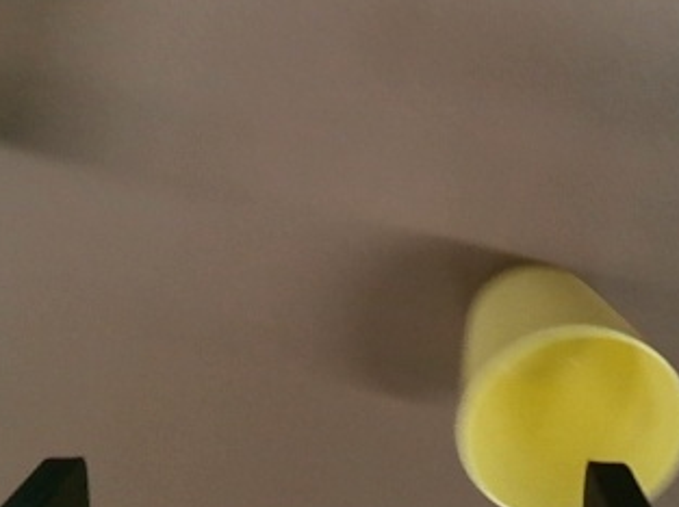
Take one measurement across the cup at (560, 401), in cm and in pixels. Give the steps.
Physical span ~ 7.4 cm
Endpoints: (477, 485), (632, 330)
Span in the image = sqrt((632 - 477)**2 + (485 - 330)**2) = 219 px
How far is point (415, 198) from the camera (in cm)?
34.3
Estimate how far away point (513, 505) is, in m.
0.289
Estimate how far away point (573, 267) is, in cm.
35.1
